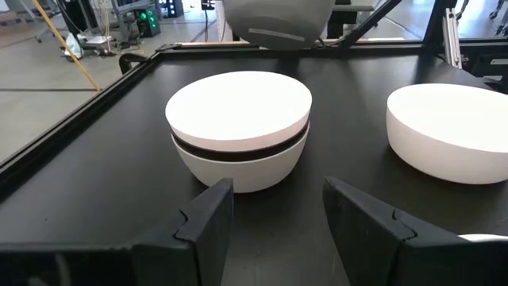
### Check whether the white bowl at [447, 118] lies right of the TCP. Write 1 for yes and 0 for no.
1

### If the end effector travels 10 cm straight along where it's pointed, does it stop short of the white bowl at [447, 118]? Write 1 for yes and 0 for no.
1

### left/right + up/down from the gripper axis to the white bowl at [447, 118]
right 25.5 cm, down 3.0 cm

